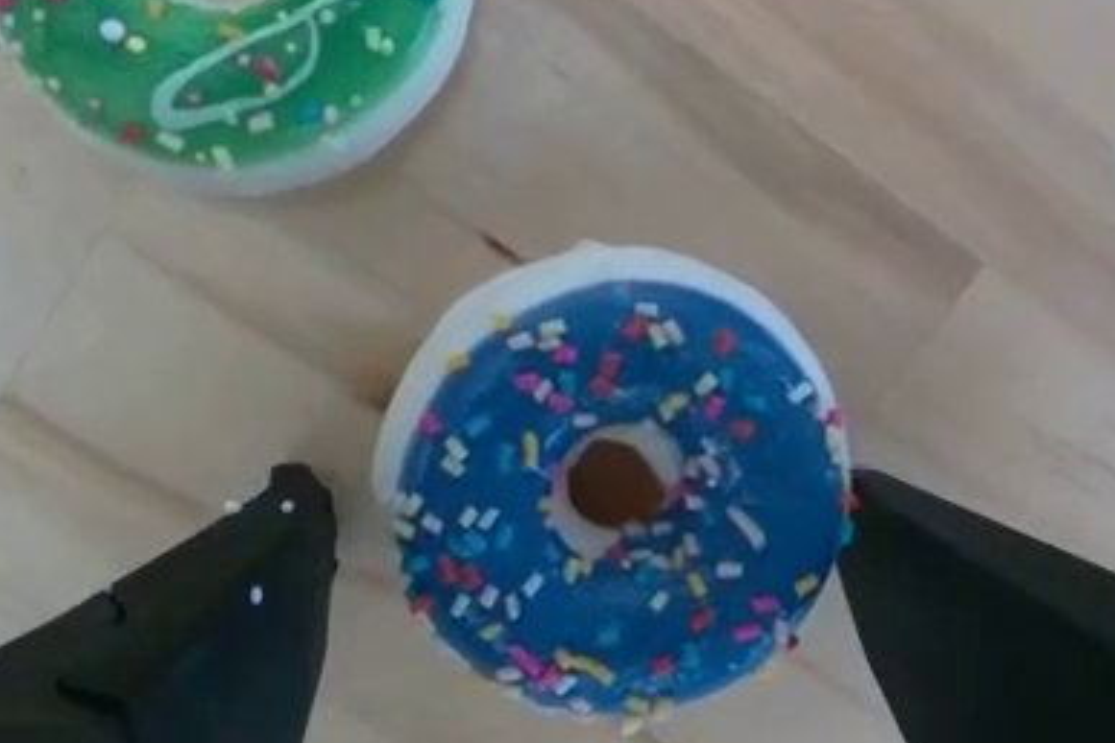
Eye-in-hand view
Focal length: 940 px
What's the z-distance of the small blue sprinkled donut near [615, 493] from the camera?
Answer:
3.7 inches
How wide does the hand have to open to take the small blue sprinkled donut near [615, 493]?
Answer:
1.8 inches
